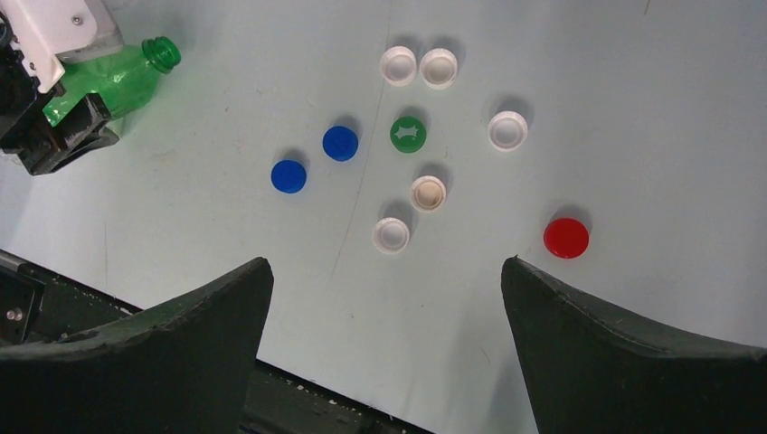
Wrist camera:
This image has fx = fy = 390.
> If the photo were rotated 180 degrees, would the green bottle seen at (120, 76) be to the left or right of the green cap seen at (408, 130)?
right
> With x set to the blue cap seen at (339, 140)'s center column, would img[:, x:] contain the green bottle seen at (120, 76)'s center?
no
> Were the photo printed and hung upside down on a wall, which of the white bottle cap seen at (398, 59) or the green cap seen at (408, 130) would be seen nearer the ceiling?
the green cap
